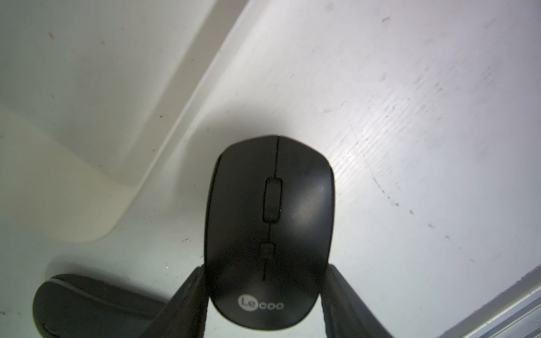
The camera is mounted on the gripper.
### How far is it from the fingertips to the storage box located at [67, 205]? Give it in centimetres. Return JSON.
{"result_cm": 14.0}

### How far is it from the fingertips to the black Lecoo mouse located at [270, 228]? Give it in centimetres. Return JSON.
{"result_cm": 2.6}

